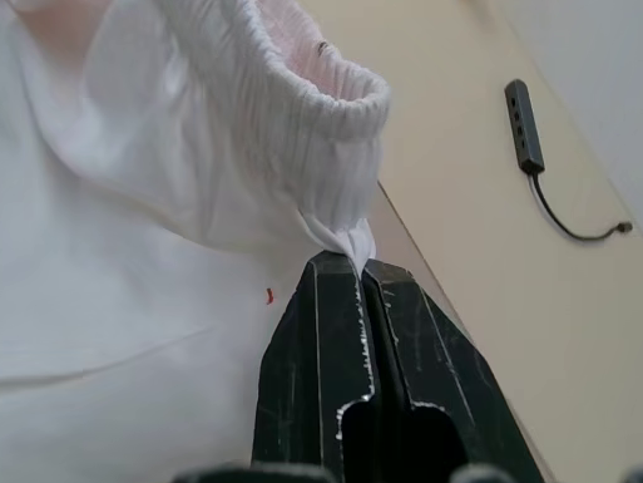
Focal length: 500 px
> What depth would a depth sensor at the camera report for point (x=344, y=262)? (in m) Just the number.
0.079
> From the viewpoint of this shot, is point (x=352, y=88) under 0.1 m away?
yes
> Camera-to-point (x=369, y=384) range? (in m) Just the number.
0.060
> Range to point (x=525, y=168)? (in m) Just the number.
0.466
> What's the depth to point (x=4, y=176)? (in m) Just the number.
0.180
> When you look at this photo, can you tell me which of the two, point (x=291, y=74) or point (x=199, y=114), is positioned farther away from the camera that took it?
point (x=199, y=114)
